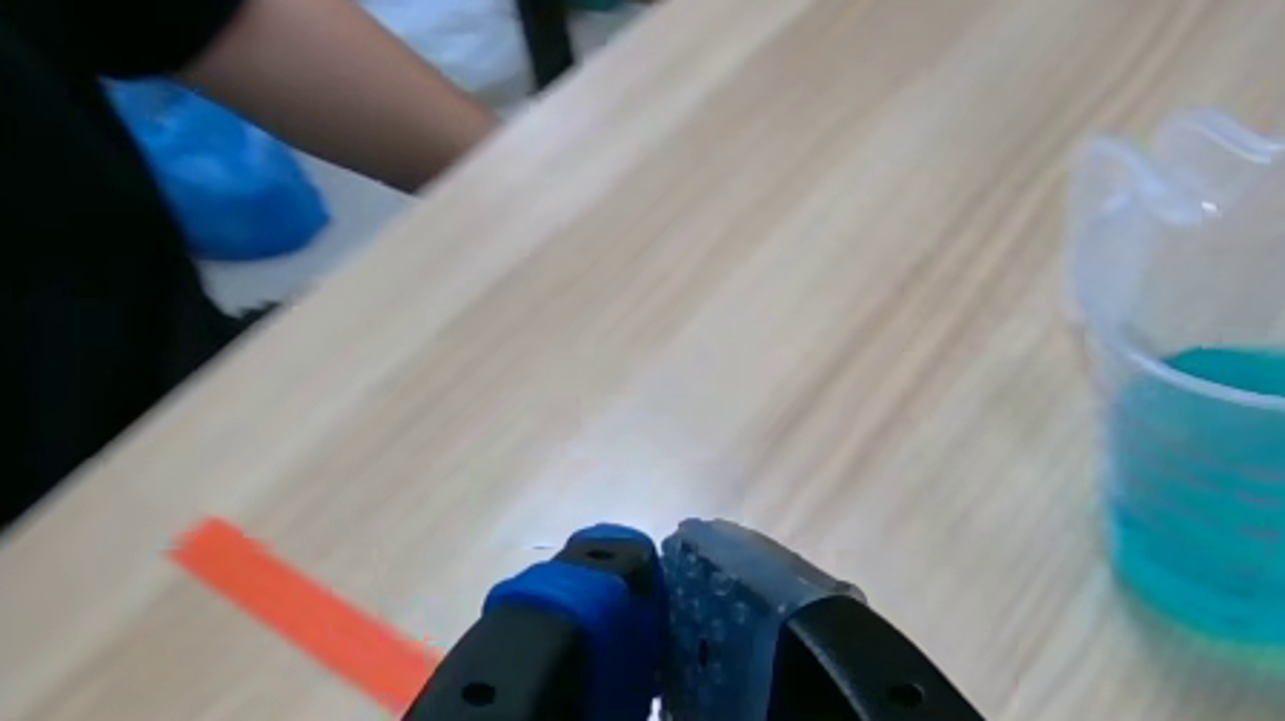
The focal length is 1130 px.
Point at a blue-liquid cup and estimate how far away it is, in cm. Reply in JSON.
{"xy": [1277, 290], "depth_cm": 27.8}
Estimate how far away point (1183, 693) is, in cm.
26.5
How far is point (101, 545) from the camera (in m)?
0.377
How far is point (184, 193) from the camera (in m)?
1.832
